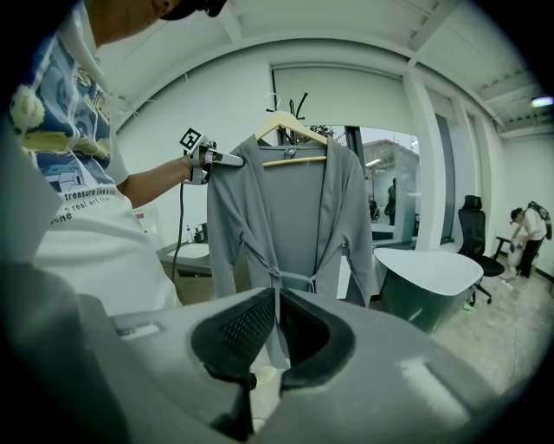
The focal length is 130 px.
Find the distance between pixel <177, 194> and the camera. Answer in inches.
Approx. 44.7 inches
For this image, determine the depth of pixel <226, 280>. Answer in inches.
Approx. 14.9 inches
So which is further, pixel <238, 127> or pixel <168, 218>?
Pixel <168, 218>
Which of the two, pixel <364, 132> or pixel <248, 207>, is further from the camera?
Pixel <364, 132>
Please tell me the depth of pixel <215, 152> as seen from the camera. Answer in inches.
Approx. 12.0 inches
